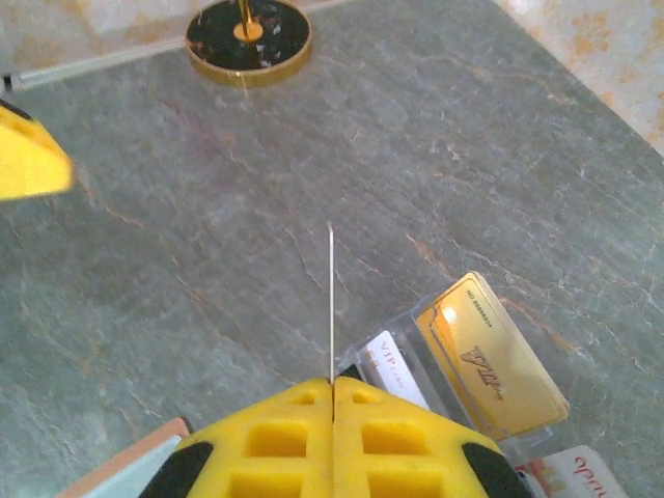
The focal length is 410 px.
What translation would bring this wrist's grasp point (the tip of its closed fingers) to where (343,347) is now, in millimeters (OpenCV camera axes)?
(6, 49, 244)

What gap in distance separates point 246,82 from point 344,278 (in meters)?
0.268

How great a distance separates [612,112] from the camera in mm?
481

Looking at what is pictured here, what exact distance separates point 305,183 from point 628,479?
36.2 centimetres

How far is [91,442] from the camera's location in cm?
29.7

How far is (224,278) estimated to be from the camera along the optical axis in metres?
0.362

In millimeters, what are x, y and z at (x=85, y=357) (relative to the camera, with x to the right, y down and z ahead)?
(-203, 90, 325)

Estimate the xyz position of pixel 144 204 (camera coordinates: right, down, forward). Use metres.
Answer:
(-0.187, -0.040, 0.395)

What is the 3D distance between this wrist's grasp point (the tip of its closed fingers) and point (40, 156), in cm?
18.4

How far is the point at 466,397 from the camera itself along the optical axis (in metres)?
0.251

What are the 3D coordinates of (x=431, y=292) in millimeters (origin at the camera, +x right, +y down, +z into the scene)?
(85, 41, 363)

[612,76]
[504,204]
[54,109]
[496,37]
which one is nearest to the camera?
[504,204]

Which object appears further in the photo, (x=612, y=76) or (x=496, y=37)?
(x=496, y=37)

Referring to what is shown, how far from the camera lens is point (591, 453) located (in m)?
0.203

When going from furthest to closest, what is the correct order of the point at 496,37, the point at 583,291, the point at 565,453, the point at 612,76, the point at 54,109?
the point at 496,37
the point at 612,76
the point at 54,109
the point at 583,291
the point at 565,453

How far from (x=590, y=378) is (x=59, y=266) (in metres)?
0.469

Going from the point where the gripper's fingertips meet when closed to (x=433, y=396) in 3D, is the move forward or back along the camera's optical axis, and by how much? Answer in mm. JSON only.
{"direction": "forward", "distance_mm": 160}

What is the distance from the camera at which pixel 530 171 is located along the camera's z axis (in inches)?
17.03

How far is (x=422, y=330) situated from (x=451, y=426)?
0.688ft

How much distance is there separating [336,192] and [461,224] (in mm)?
127

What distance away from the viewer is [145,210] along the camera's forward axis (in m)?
0.393

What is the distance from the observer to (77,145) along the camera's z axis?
42.8 centimetres

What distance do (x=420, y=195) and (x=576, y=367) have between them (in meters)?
0.206

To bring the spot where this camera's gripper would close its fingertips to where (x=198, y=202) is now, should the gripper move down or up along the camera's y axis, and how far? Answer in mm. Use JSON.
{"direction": "up", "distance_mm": 77}

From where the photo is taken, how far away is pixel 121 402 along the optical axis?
31.1 cm

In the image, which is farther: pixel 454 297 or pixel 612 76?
pixel 612 76

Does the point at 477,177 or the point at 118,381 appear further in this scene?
the point at 477,177
